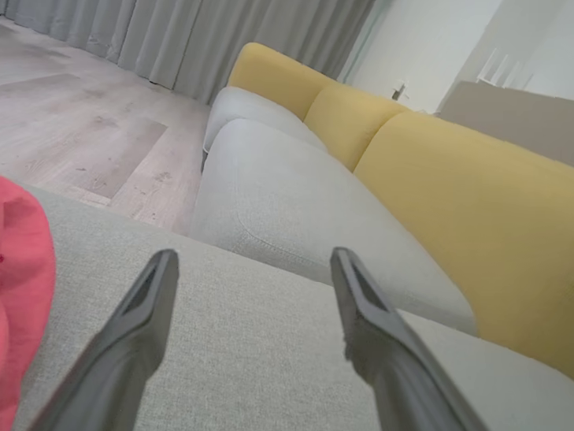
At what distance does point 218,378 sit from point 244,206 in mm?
479

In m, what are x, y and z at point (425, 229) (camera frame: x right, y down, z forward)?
(0.392, 0.042, 1.132)

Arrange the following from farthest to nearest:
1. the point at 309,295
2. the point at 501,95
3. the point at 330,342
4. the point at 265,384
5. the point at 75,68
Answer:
1. the point at 75,68
2. the point at 501,95
3. the point at 309,295
4. the point at 330,342
5. the point at 265,384

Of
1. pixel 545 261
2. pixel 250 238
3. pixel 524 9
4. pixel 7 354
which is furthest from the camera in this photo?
pixel 524 9

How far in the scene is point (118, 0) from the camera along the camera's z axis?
123.03 inches

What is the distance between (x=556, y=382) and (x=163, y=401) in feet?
1.983

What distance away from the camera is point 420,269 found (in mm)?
830

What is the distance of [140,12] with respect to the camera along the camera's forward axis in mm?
3164

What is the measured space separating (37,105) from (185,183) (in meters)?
0.765

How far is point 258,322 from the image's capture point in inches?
13.50

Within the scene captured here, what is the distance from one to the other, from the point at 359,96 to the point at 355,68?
1.384 meters

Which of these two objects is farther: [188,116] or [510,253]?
[188,116]

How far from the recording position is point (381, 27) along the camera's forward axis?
304.1cm

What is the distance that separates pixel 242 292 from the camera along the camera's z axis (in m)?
0.378

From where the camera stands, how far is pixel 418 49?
91.85 inches

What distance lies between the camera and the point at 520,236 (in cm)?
84.7

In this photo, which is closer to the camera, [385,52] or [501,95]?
[501,95]

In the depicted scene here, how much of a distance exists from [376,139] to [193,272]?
4.733 ft

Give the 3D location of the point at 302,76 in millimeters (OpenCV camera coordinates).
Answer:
(105, -964, 2719)

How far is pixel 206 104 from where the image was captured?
346.3 cm

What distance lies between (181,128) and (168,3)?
4.966 feet

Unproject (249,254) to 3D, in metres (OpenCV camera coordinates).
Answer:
(-0.063, 0.065, 0.643)
